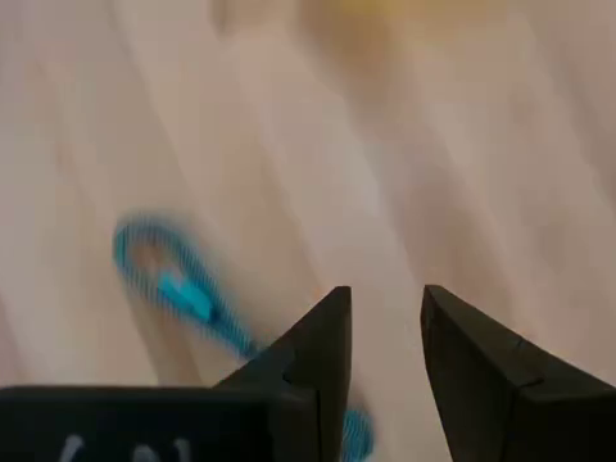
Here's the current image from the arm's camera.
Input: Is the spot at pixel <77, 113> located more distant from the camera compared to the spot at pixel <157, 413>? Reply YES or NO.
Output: YES.
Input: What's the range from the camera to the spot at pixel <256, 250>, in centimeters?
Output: 20.2
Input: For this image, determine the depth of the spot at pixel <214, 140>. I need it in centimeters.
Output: 20.8
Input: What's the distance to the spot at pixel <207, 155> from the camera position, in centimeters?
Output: 20.7
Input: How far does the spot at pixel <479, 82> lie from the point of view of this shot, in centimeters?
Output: 20.4
